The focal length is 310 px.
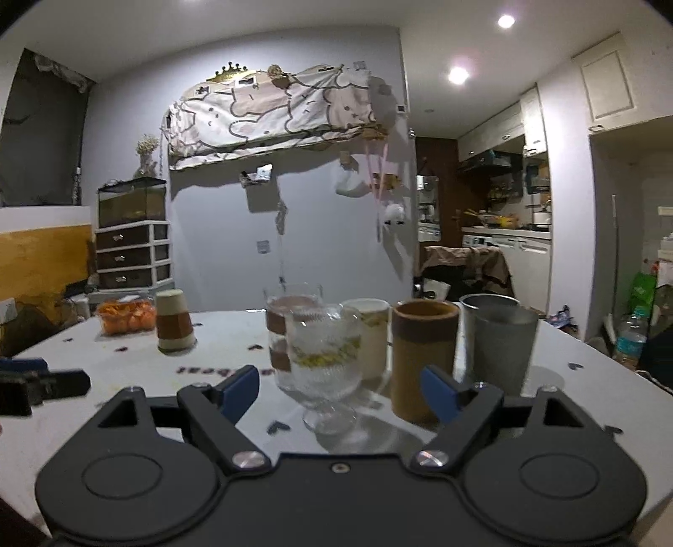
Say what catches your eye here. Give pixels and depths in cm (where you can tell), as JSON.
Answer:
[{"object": "ochre cup", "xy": [423, 357], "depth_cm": 29.1}, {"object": "ribbed stemmed glass", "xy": [323, 362]}, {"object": "white cup", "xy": [368, 336]}]

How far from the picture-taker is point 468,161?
299.7cm

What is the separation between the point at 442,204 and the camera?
11.154 feet

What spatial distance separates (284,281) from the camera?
1379 mm

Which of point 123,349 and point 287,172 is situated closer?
point 123,349

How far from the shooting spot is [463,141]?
307.8 centimetres

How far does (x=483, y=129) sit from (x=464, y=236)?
1186 millimetres

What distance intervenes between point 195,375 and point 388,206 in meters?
1.09

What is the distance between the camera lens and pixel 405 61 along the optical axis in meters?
1.55

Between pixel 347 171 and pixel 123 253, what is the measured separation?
1.05 meters

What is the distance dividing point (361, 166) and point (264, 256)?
0.58m

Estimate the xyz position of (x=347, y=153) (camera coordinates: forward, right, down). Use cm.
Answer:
(126.1, 1.5, -59.9)

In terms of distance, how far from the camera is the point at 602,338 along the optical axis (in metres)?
1.36

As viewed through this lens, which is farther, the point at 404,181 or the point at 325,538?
the point at 404,181

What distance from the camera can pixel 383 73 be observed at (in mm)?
1185

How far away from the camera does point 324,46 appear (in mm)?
1153

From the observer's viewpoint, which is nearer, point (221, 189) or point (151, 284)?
point (151, 284)

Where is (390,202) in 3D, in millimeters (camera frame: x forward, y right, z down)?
(1302, 200, -388)
